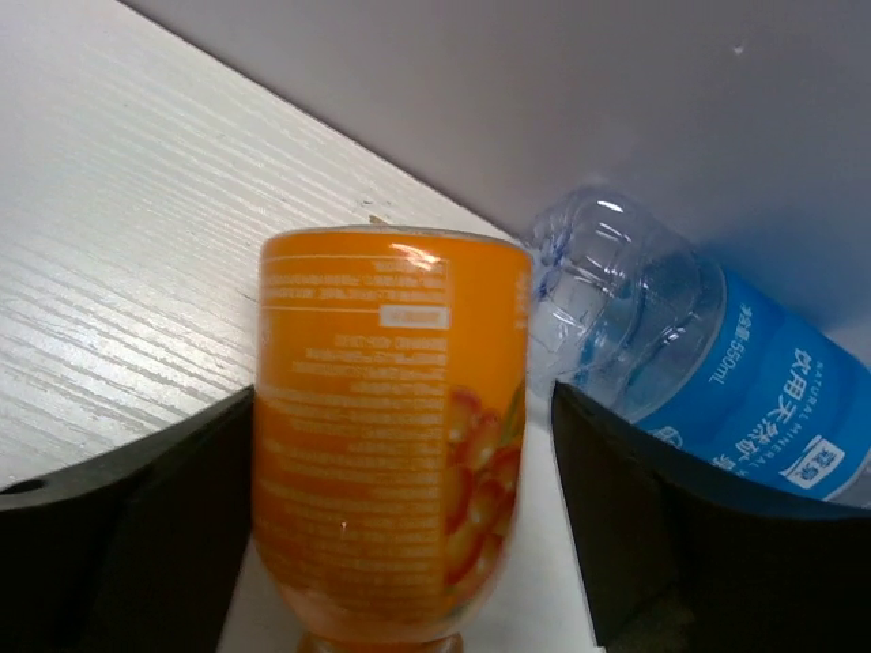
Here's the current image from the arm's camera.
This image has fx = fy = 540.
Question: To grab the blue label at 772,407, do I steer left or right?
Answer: Right

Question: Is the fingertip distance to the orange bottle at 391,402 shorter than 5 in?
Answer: Yes

